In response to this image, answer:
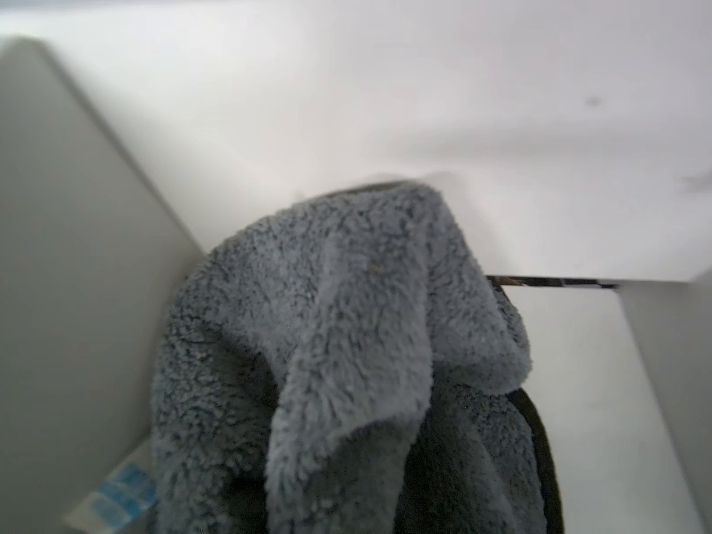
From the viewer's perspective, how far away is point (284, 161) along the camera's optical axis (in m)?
0.070

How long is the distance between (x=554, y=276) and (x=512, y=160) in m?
0.054

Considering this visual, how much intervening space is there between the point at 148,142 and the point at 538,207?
0.095 m

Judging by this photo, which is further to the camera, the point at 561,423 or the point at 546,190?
the point at 561,423

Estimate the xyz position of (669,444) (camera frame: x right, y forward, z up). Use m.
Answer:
(0.115, 0.114, -0.061)

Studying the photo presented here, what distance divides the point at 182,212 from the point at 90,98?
3.0 centimetres

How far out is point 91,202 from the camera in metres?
0.061

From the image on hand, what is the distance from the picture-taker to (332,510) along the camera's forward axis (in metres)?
0.045

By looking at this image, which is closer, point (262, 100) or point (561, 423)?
point (262, 100)

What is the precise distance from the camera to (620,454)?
0.113 metres

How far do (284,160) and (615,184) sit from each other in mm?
77

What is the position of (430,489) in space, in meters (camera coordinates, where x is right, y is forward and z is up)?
(0.016, 0.066, -0.046)

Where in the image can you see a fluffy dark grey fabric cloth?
(335, 346)

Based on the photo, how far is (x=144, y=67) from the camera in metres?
0.054

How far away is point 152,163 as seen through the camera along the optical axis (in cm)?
7.1

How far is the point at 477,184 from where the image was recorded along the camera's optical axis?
74 mm

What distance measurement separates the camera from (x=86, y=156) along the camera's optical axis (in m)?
0.060
